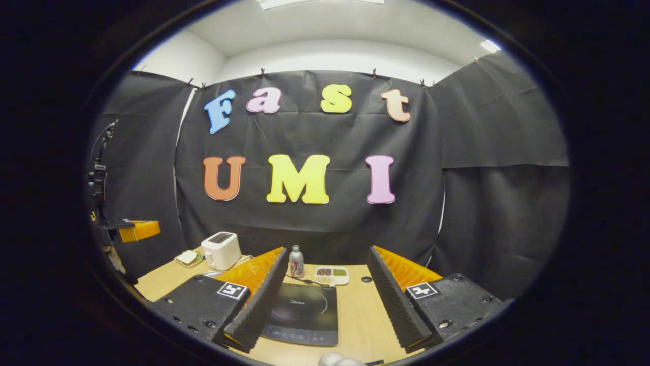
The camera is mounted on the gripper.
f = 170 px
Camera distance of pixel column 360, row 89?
94.9 cm.

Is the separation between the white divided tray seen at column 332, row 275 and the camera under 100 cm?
Yes.

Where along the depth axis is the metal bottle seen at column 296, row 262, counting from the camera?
63.6 cm.

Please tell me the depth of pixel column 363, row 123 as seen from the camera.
92.2 cm.

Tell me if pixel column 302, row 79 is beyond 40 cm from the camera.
Yes.

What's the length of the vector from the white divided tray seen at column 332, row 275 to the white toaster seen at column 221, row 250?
53.6 cm.

